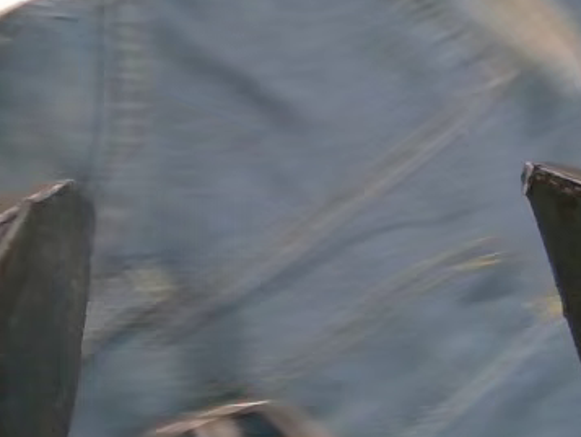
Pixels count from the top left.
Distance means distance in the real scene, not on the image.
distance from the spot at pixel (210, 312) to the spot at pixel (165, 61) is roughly 10.2 cm
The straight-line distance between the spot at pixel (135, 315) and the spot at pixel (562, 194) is 12.3 cm.
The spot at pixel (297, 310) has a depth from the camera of 19.9 cm.
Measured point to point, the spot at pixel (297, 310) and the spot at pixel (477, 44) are 18.4 cm apart.
